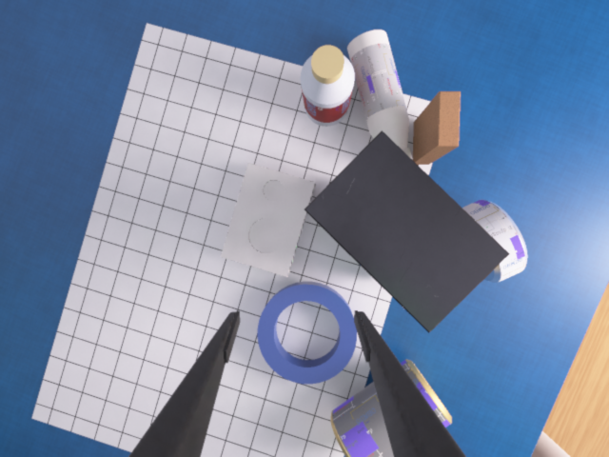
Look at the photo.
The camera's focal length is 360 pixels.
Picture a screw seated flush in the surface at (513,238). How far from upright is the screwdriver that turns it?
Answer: roughly 1 degree
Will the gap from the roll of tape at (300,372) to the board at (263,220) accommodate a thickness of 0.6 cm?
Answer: yep
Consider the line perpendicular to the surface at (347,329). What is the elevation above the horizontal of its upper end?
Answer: roughly 90 degrees
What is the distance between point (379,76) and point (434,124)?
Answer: roughly 8.7 cm
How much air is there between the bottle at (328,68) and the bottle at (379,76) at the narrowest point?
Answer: roughly 1.0 cm
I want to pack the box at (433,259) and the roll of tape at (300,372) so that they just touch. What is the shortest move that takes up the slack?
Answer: roughly 4.2 cm
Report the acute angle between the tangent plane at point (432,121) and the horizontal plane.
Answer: roughly 90 degrees
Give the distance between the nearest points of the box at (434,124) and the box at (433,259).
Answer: roughly 6.4 cm
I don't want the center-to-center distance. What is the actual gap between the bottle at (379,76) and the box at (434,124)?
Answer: roughly 0.6 cm
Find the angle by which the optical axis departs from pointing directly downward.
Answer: roughly 3 degrees
